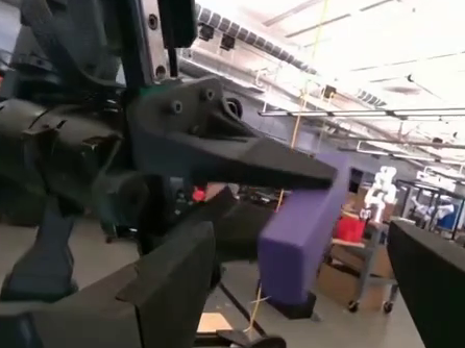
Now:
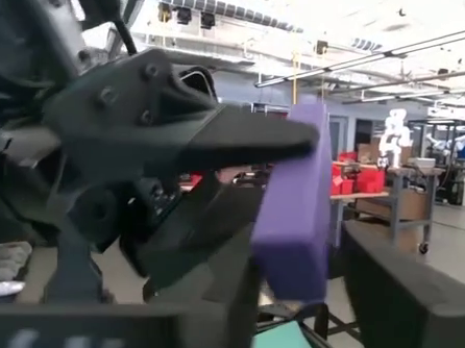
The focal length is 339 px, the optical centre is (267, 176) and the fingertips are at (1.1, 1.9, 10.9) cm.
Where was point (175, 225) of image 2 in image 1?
[190, 227]
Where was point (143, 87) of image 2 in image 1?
[198, 105]
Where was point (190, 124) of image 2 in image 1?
[235, 144]
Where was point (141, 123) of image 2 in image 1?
[191, 134]
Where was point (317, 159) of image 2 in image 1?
[329, 194]
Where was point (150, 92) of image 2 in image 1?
[202, 110]
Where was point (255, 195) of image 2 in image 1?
[265, 215]
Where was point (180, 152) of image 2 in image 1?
[225, 165]
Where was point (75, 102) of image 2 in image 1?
[150, 106]
